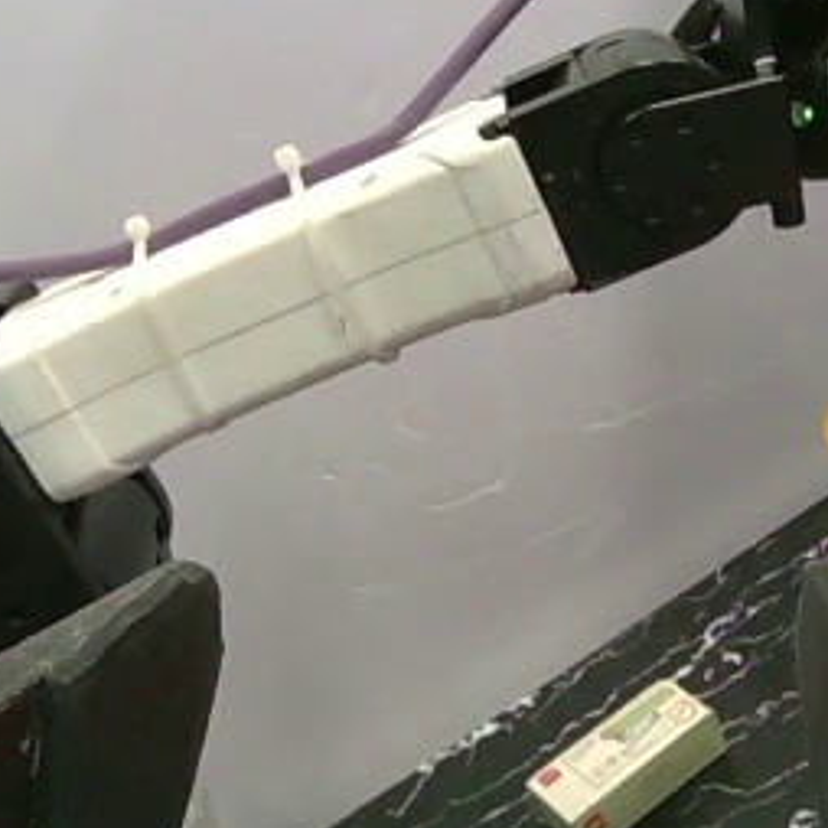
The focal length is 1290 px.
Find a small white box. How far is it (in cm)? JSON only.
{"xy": [643, 754], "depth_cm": 76.0}
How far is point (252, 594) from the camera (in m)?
0.84
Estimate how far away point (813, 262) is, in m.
0.98
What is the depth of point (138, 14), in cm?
72.5
